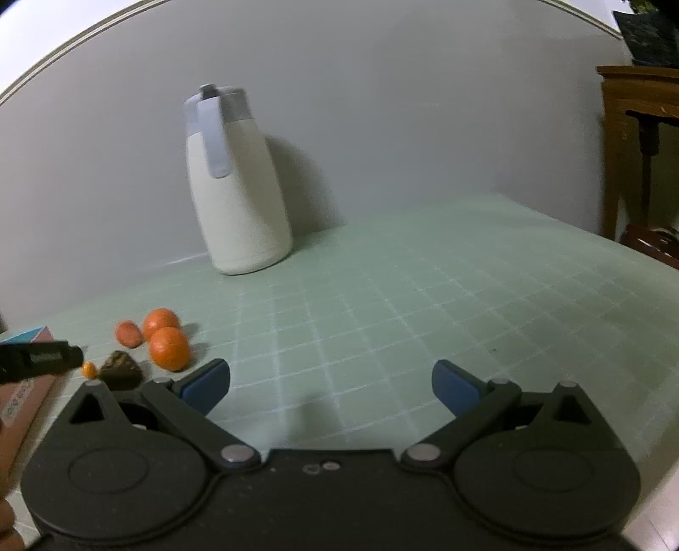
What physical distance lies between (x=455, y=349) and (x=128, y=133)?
592mm

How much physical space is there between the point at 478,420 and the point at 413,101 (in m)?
0.577

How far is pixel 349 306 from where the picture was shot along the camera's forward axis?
302 mm

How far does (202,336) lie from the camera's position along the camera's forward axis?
0.303 meters

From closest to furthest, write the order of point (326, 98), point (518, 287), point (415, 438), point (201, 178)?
point (415, 438) → point (518, 287) → point (201, 178) → point (326, 98)

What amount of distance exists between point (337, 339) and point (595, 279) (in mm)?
269

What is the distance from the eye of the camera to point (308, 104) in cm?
46.9

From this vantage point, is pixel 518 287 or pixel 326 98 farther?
pixel 326 98

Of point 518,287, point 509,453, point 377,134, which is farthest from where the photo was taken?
point 377,134

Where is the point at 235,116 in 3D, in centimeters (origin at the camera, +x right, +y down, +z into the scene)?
(-12.5, -22.4, 35.5)

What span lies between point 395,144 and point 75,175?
2.019 ft

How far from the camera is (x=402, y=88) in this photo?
1.573 feet

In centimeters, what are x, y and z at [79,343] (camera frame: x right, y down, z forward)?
(-35.9, 7.8, 34.0)

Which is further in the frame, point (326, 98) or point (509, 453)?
point (326, 98)

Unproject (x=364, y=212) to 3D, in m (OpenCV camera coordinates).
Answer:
(0.059, -0.136, 0.559)

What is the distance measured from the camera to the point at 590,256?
0.919ft

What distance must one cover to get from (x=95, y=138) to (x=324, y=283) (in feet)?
1.676

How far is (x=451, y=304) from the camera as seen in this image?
267mm

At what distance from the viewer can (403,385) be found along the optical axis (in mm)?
196

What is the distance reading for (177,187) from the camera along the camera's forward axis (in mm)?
485

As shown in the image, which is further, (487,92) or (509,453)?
(487,92)

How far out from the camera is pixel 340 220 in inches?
21.98

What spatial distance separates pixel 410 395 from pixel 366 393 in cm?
2.9
